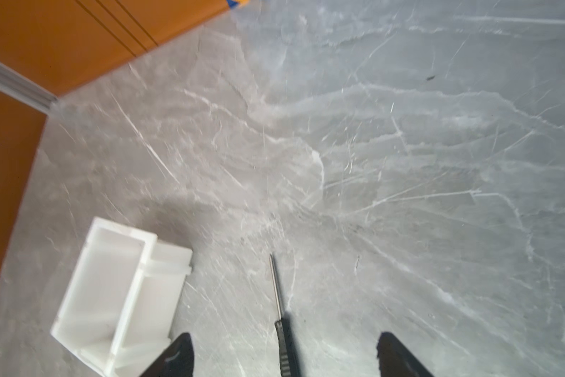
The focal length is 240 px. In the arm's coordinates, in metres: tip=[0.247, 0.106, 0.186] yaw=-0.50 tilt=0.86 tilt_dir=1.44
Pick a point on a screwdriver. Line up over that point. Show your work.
Screwdriver: pixel (289, 370)
Spot straight below the gripper: (353, 318)
Error right in the picture ≈ -0.064 m
Error up in the picture ≈ -0.046 m
Picture right, in the arm's axes = (cos(yaw), sin(yaw)) = (cos(-0.50), sin(-0.50)) = (0.878, -0.479)
Picture up, in the arm's axes = (-sin(yaw), cos(yaw)) = (0.479, 0.878)
Move = error right × picture right + error up × picture up = -0.064 × (0.878, -0.479) + (-0.046) × (0.479, 0.878) = (-0.078, -0.010) m
Goal = tip + move = (0.247, 0.106) + (-0.078, -0.010) = (0.169, 0.096) m
Length of the move = √((-0.078)² + (-0.010)²) = 0.079 m
Lined up to begin with (within 0.02 m)? 0.079 ≥ 0.02, so no
